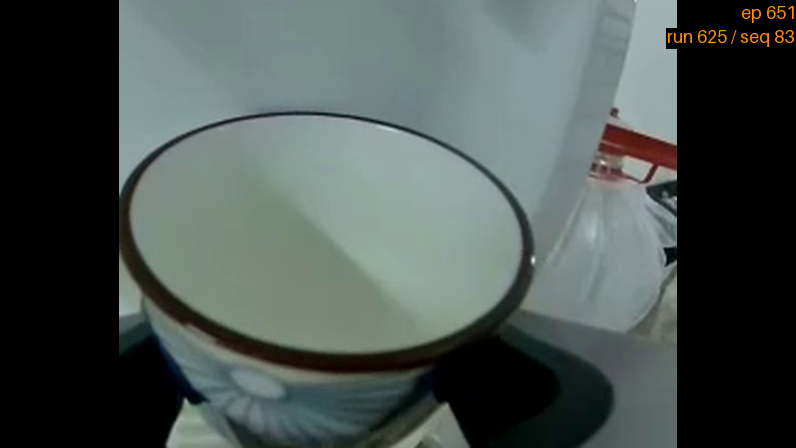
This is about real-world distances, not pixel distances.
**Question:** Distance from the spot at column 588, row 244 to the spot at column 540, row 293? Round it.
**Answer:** 7 cm.

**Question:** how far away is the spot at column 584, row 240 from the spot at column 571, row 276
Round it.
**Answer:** 4 cm.

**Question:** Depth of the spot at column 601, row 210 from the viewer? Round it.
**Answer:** 33 cm.

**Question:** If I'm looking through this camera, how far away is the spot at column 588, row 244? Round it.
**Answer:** 35 cm.

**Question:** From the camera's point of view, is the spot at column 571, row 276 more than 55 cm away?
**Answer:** Nope.

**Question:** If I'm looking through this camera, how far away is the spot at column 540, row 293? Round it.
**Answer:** 36 cm.

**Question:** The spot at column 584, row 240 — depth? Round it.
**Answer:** 35 cm.

